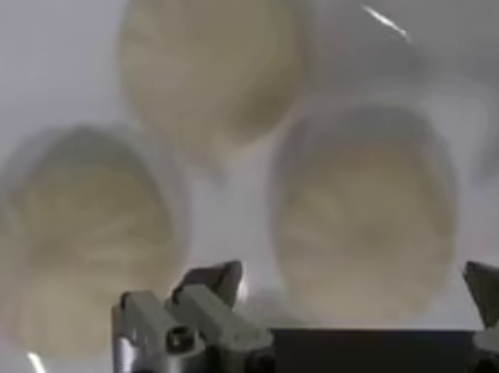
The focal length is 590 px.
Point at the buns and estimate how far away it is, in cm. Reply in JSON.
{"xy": [361, 208], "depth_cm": 26.7}
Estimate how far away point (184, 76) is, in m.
0.261
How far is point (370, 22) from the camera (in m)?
0.264
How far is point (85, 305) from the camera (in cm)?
25.9
